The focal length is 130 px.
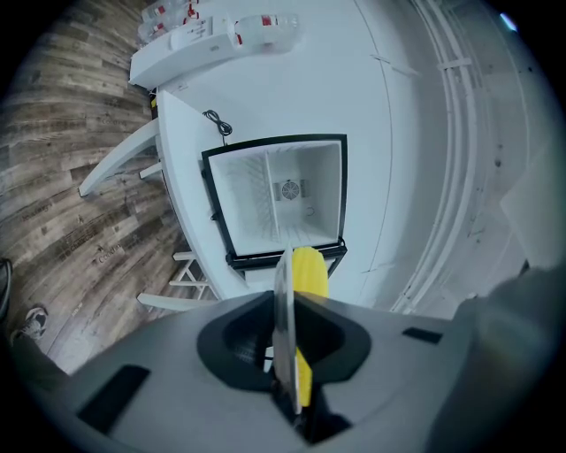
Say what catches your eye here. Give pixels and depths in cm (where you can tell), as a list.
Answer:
- corn (310,270): 14.6 cm
- plate (283,301)

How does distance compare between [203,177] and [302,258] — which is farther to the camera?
[203,177]

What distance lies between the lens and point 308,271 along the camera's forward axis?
0.145 metres

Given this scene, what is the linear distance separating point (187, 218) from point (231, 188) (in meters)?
0.252

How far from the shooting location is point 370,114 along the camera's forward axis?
31.35 inches

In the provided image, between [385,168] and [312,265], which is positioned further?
[385,168]

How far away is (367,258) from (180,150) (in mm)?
1894

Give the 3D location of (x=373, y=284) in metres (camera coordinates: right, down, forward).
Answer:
(1.436, 0.910, 1.755)

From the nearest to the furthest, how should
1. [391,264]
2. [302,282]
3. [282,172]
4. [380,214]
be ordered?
[302,282] → [282,172] → [380,214] → [391,264]

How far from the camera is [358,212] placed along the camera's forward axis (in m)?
1.183

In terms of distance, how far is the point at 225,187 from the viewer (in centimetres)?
45.0

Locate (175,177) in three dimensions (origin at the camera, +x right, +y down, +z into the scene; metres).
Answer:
(-0.257, -0.119, 0.261)

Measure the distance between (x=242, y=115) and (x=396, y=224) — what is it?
1872 mm

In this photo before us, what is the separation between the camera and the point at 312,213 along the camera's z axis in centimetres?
67.4

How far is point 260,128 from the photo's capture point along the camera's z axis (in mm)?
774

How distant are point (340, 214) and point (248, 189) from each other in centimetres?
41.7

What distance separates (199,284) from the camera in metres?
0.888

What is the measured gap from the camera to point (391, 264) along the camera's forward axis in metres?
1.608
